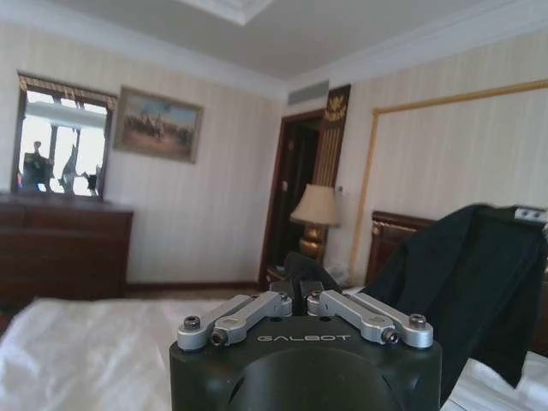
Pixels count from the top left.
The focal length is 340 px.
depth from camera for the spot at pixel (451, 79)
Approximately 2065 millimetres.

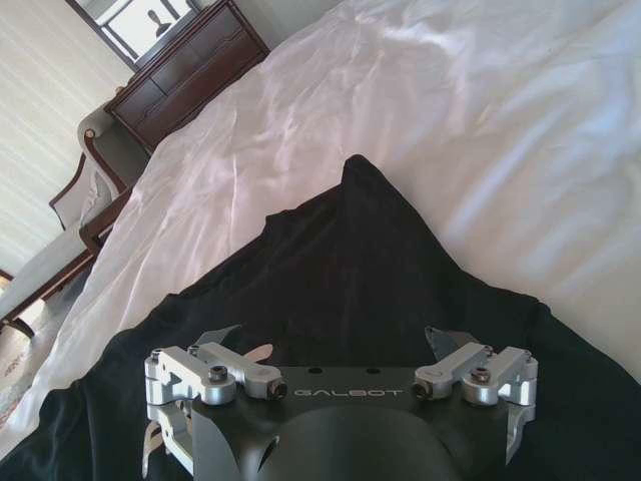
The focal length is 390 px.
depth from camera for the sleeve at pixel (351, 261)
Approximately 335 millimetres.

